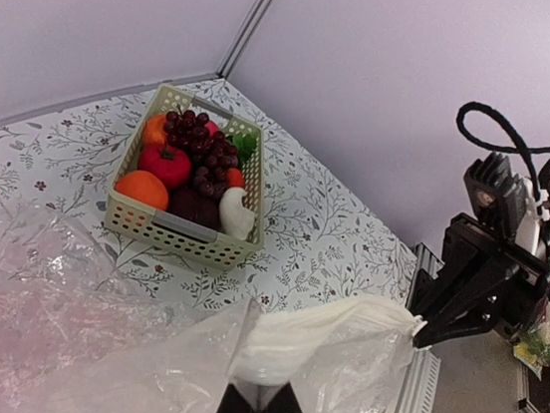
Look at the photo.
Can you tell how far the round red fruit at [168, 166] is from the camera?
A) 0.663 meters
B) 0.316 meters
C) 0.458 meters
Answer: C)
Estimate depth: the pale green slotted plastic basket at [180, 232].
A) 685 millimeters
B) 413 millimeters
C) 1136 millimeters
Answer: B)
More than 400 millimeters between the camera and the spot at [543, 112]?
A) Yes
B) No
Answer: A)
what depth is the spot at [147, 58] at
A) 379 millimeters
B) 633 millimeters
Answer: B)
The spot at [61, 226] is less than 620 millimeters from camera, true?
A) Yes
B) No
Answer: A)
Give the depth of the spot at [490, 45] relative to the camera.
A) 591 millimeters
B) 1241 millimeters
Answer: A)
